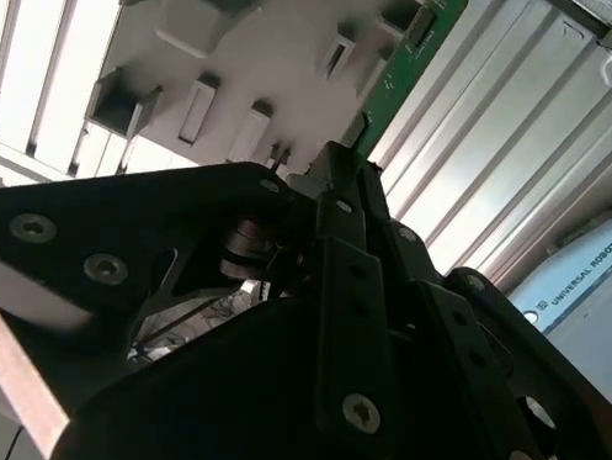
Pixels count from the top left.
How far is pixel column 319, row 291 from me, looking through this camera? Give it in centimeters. 8.8 centimeters
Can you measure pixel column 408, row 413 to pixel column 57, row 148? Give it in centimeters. 43.9 centimeters
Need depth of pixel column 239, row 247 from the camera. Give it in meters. 0.114 meters
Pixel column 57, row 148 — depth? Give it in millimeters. 436 millimeters
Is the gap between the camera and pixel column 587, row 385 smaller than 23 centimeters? yes
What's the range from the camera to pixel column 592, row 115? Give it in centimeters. 37.7 centimeters
